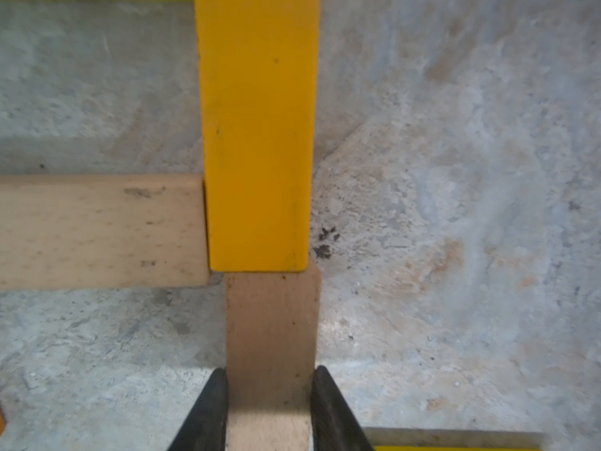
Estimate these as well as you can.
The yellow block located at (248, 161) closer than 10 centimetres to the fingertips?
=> Yep
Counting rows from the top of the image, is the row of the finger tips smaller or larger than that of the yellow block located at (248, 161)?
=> Larger
